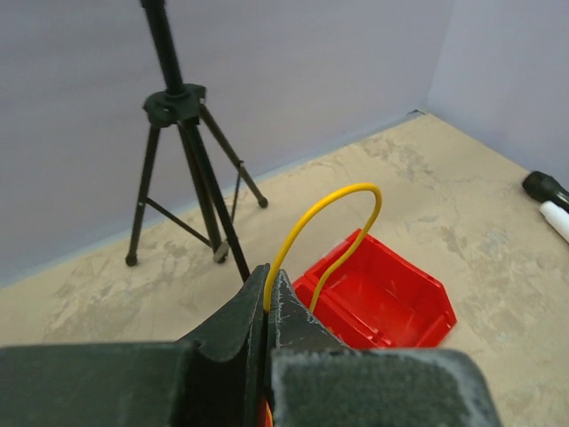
At what distance from the camera does the surface at (553, 67) appear? Roughly is fine. -> 0.64 m
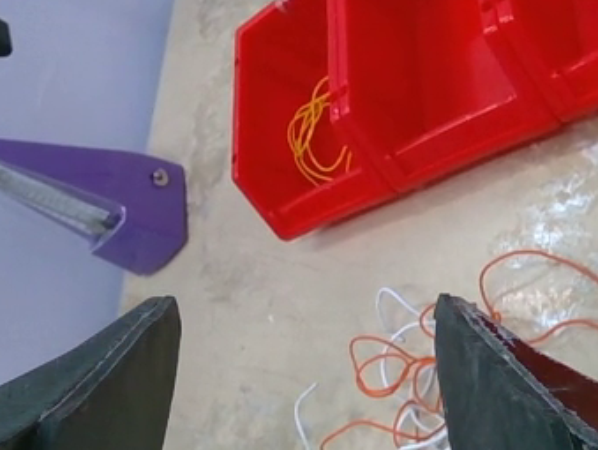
At what distance from the camera does the surface at (265, 48) appear? Roughly is fine. -> 0.58 m
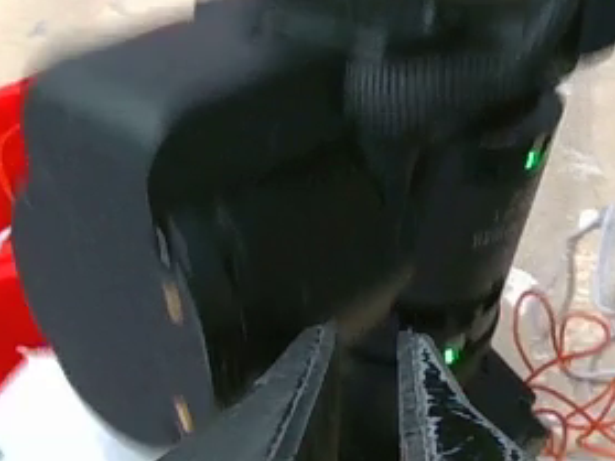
At what distance from the camera does the surface at (541, 93) appear? Roughly is fine. -> 0.18 m
